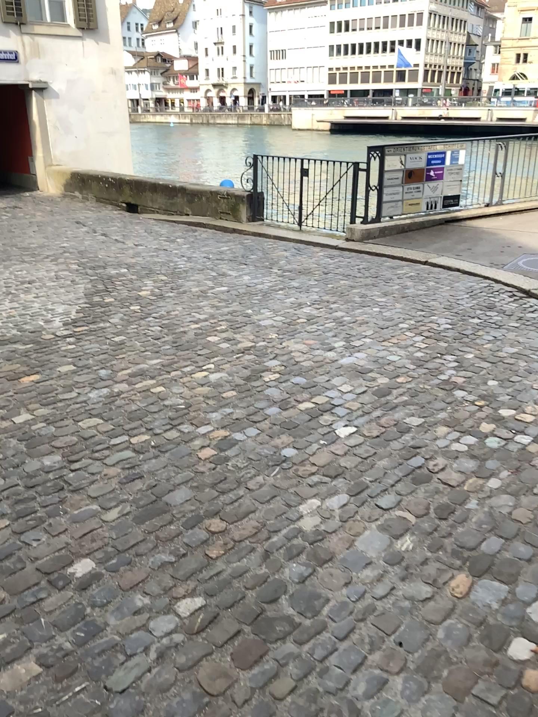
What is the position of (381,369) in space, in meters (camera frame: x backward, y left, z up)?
(-3.80, -0.72, -0.12)

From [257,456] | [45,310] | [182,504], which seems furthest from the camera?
[45,310]

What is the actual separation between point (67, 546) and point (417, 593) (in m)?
1.25

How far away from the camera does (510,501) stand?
2467mm

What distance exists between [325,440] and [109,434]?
1.06m

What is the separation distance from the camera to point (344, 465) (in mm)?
2721

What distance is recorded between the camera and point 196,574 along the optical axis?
80.9 inches

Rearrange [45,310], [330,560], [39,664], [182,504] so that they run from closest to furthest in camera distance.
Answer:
[39,664]
[330,560]
[182,504]
[45,310]

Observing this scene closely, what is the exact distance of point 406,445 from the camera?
114 inches

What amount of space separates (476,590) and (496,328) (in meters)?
2.96

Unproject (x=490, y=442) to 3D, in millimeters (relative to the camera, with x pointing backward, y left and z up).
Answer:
(-2922, -1088, -450)

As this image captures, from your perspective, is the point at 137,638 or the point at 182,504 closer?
the point at 137,638

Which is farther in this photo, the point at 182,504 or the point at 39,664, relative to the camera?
the point at 182,504

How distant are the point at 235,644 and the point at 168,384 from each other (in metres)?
1.95

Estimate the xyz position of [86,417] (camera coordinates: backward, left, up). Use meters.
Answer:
(-3.12, 0.95, -0.35)

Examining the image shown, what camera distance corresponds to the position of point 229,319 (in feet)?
15.4

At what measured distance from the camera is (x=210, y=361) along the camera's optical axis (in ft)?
12.7

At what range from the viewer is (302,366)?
3.81 meters

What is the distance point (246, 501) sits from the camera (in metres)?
2.45

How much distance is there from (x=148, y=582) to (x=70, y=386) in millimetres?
1753

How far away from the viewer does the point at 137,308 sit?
16.1ft

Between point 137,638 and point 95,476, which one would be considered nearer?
point 137,638

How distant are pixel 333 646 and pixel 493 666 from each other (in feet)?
1.51
